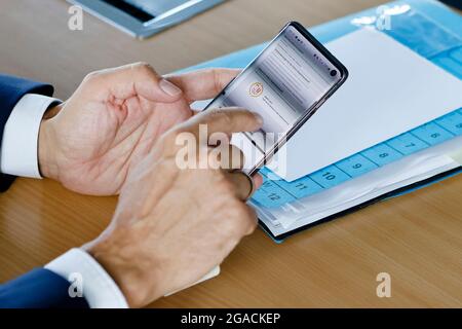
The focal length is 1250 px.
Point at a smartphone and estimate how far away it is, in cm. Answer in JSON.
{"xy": [281, 90], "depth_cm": 105.3}
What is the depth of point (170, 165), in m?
1.00
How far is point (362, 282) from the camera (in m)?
1.02
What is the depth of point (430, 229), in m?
1.07
